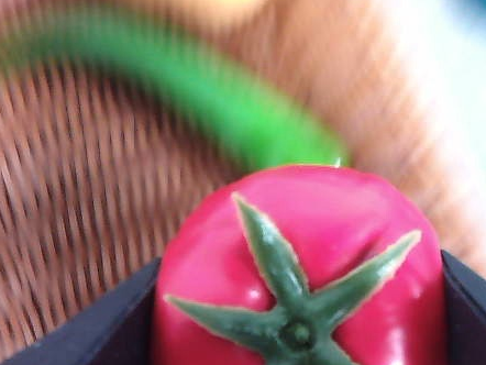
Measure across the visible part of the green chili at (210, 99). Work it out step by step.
True size ~ 14.6 cm
Edge pixels: (13, 28), (343, 147)
Size in pixels = sqrt((343 - 13)**2 + (147 - 28)**2) = 351 px
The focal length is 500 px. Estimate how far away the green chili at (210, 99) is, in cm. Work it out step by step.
Depth = focal length * true size / size in pixels = 500 * 14.6 / 351 = 20.8 cm
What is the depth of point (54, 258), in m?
0.203
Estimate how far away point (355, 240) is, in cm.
11.0
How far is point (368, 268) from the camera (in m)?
0.107
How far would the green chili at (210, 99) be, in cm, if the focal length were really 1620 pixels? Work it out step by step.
Depth = focal length * true size / size in pixels = 1620 * 14.6 / 351 = 67.4 cm
